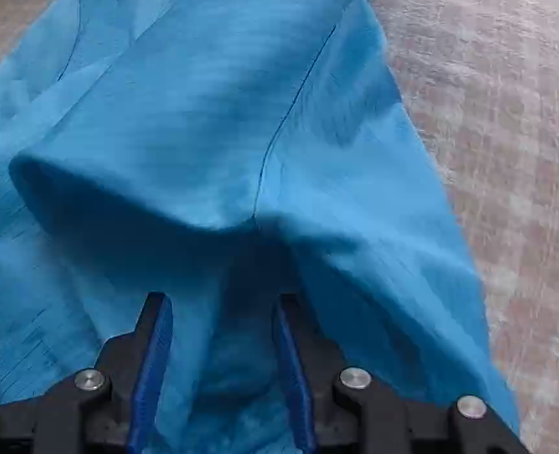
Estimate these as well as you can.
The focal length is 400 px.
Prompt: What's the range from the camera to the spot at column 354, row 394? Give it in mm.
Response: around 76 mm

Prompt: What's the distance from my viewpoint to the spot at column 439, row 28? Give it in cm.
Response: around 22.0 cm

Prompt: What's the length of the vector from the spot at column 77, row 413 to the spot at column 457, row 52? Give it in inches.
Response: around 9.8 in

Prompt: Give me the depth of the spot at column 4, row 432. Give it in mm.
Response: around 59 mm

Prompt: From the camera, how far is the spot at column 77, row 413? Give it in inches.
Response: around 2.5 in

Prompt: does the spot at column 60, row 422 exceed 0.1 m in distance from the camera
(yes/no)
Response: no

